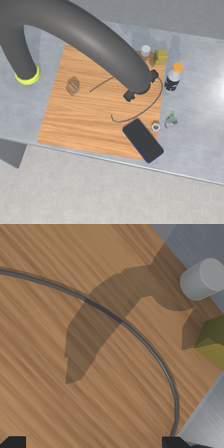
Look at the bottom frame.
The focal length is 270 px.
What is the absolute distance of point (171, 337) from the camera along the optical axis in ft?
0.83

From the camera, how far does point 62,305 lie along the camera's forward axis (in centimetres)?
21.6

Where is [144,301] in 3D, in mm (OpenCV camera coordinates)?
(29, -32, 250)

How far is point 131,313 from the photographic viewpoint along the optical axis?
0.793ft

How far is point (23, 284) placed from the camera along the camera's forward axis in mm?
206

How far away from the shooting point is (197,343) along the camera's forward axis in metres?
0.26

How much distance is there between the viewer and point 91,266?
23.4 cm

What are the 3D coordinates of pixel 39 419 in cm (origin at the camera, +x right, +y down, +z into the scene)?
(-5.3, 6.1, 19.1)

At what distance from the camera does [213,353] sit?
25.1 cm

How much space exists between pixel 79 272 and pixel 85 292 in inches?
0.72

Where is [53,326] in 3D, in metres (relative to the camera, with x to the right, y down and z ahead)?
(-0.046, -0.008, 0.209)

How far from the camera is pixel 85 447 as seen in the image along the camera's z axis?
201mm

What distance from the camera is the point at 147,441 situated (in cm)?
22.4
